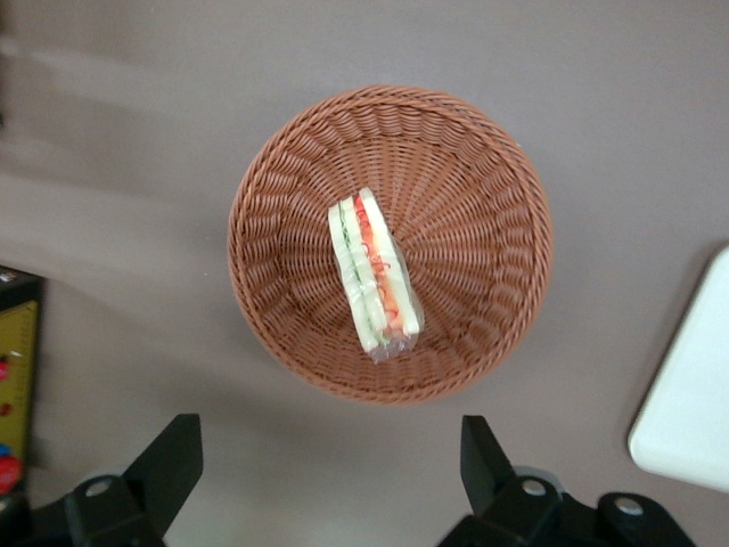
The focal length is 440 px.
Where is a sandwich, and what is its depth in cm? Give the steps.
Pixel: (373, 277)
Endpoints: (343, 285), (404, 263)
Size in the image = sqrt((404 - 343)^2 + (285 - 263)^2) = 65 px
True size: about 5.4 cm
Distance from the camera = focal length * true size / size in the image = 440 * 5.4 / 65 = 36.6 cm
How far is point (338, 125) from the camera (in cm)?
39.0
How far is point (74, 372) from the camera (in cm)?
50.3
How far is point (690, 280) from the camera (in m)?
0.448
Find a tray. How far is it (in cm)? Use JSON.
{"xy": [695, 410], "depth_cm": 47.7}
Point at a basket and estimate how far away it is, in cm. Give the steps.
Pixel: (477, 171)
Endpoints: (228, 245), (550, 245)
Size in the image = 550 - 228 = 322 px
True size: about 28.8 cm
Distance from the camera = focal length * true size / size in the image = 440 * 28.8 / 322 = 39.4 cm
